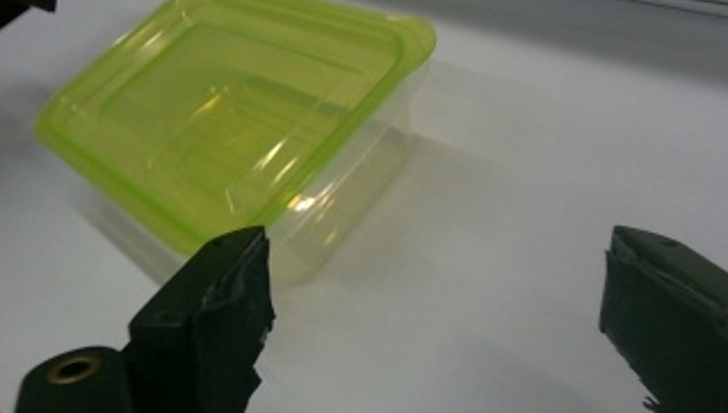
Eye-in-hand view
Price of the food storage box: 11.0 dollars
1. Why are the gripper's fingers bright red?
The gripper's fingers aren't red; they're a dark, nearly black colour.
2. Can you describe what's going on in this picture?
A clear plastic container with a translucent yellow-green lid sits on a plain, pale surface. Two dark gripper fingers reach in from the bottom of the view, and light glints off the plastic.
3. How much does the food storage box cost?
The food storage box costs 11.0 dollars.
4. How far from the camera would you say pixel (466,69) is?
23.0cm.
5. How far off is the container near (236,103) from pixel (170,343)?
~18.4cm
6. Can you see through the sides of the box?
Yes, they're see-through.
